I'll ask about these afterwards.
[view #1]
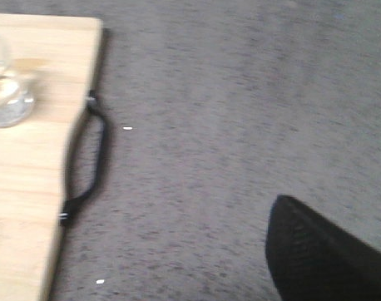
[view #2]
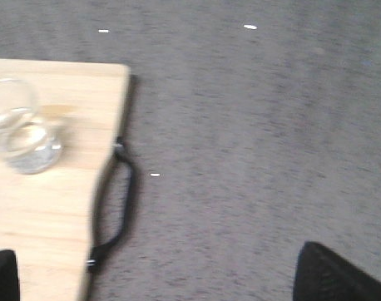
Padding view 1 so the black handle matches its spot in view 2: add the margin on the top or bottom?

top

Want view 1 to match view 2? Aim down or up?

up

